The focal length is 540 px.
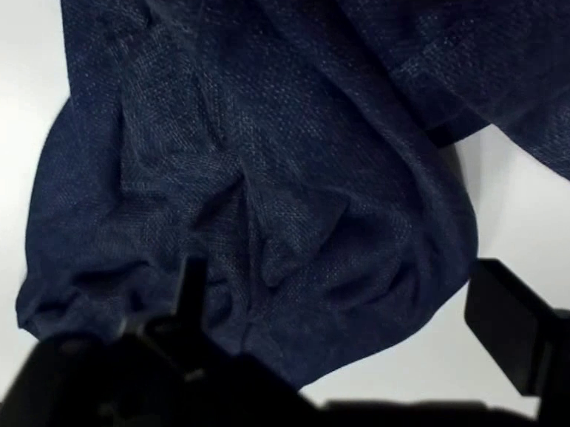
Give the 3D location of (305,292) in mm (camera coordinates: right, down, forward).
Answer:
(19, 75, 517)

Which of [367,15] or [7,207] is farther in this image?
[7,207]

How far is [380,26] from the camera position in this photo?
1.125 ft

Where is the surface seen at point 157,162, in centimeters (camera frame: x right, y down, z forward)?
(-10.3, -4.1, 43.1)

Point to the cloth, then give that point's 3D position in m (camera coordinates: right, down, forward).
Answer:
(261,139), at (-0.017, -0.050, 0.373)

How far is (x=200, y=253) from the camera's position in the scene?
49.9 centimetres

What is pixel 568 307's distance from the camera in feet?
1.998

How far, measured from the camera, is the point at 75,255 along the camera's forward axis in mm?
513

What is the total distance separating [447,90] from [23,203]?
1.251ft

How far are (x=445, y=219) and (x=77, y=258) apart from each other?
343mm

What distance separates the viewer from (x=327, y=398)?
0.707m

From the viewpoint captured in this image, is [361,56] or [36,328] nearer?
[361,56]

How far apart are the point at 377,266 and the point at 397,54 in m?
0.217

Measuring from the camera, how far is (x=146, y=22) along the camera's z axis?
366 mm

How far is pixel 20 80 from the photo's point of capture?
41.8 cm

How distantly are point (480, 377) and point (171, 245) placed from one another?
1.392 feet

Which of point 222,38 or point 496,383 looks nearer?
point 222,38

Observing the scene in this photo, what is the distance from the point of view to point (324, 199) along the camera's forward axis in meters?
0.440
